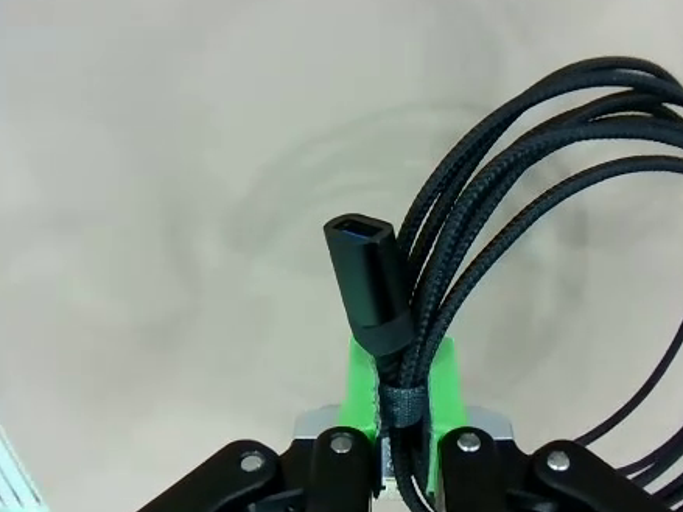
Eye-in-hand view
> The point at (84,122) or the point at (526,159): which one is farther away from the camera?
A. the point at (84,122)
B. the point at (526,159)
A
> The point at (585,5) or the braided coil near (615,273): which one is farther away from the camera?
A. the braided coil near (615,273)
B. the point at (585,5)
A
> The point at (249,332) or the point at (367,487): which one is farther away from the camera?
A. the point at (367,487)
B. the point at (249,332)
B
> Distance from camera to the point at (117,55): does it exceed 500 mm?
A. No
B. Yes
A
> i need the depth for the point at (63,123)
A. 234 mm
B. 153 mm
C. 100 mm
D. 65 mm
A
